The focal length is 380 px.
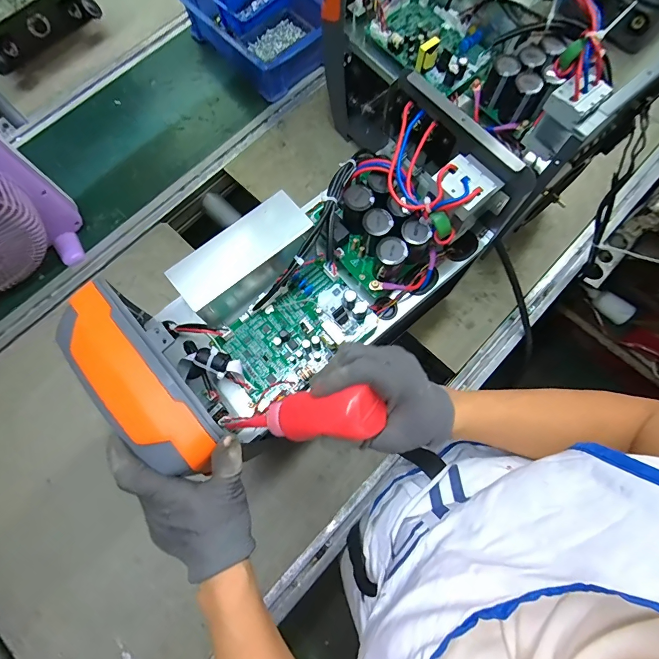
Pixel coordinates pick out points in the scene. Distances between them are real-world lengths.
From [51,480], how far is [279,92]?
0.844m

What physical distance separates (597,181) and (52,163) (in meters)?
1.106

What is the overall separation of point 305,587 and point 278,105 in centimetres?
90.7

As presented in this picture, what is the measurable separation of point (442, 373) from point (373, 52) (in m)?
0.518

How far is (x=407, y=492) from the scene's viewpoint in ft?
1.367

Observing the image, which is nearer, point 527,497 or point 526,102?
point 527,497

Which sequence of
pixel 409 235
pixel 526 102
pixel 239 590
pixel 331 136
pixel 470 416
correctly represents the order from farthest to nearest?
pixel 331 136 → pixel 526 102 → pixel 409 235 → pixel 470 416 → pixel 239 590

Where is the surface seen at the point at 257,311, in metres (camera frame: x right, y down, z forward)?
(-0.084, -0.021, 0.446)

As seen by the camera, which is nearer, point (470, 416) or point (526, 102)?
point (470, 416)

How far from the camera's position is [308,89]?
2.715 ft

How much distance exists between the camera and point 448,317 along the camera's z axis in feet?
2.229

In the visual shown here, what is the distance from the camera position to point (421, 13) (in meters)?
0.567

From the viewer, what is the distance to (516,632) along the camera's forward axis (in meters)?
0.186

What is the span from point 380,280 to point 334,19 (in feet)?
1.443

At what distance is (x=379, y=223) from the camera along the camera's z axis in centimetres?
41.8

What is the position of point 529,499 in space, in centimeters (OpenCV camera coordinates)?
(12.1, 10.3, 23.1)

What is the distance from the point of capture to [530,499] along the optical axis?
231 millimetres

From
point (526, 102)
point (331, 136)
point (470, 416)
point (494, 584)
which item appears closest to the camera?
point (494, 584)

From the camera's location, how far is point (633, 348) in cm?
108.9

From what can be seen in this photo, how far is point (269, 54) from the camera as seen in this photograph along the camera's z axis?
78.6 cm

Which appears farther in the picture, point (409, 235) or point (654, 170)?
point (654, 170)

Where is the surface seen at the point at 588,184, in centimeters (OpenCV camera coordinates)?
(50.3, -28.2, 74.1)
